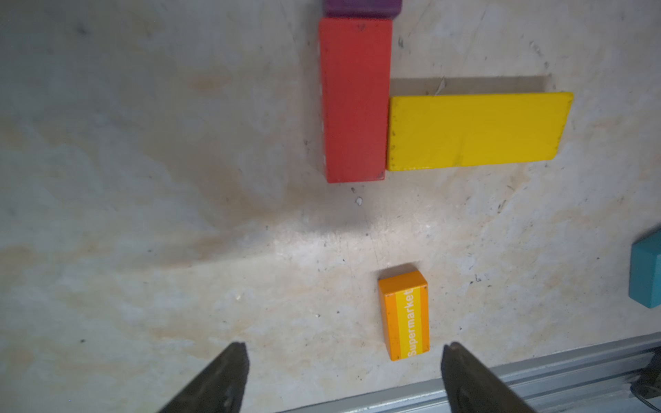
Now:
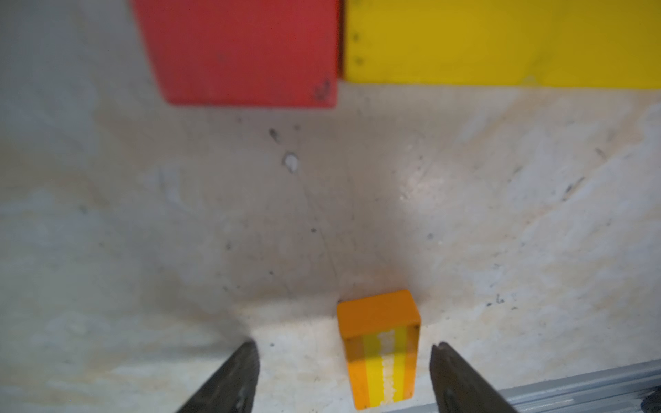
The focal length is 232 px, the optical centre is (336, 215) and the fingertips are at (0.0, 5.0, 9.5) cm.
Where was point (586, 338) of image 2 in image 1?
[552, 314]
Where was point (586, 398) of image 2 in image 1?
[577, 379]
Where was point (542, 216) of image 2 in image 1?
[489, 222]
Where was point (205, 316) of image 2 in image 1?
[305, 289]
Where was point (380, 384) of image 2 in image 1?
[407, 336]
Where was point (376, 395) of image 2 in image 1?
[404, 346]
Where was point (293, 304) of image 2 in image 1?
[353, 281]
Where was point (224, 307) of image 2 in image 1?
[316, 283]
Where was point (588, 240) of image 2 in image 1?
[522, 236]
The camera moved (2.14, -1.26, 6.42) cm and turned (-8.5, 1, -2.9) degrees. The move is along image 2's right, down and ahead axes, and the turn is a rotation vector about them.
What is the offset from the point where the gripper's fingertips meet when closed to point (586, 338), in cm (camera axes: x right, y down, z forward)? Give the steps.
In image 1: (552, 314)
Lens distortion: small
Without the rotation = (552, 314) rotated by (8.5, -1, 2.9) degrees = (530, 284)
Shift in x = 530 - 586 = -56 px
Pixels from centre = 530 - 336 = 194 px
Depth = (focal length · move right - pixels from centre · move ahead) / shift = (232 · 2.14 - 194 · 6.42) / (-56) = (496.48 - 1245.48) / (-56) = -749 / (-56) = 13.4 cm
Right of the camera ≈ 14.5 cm
Down from the camera ≈ 6.7 cm
Offset = (right, down, depth) - fingertips = (14.5, 6.7, 13.4) - (0.0, 5.0, 9.5) = (14.5, 1.7, 3.9) cm
Between the fingers? no
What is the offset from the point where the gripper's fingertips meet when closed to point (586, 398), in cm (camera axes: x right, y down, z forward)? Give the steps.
In image 1: (577, 379)
Lens distortion: small
Without the rotation = (577, 379) rotated by (8.5, -1, 2.9) degrees = (541, 340)
Shift in y = 340 - 398 = -58 px
Pixels from centre = 340 - 215 = 125 px
Depth = (focal length · move down - pixels from centre · move ahead) / shift = (232 · (-1.26) - 125 · 6.42) / (-58) = (-292.32 - 802.5) / (-58) = -1094.82 / (-58) = 18.9 cm
Right of the camera ≈ 20.5 cm
Down from the camera ≈ 14.1 cm
Offset = (right, down, depth) - fingertips = (20.5, 14.1, 18.9) - (0.0, 5.0, 9.5) = (20.5, 9.1, 9.4) cm
Between the fingers? no
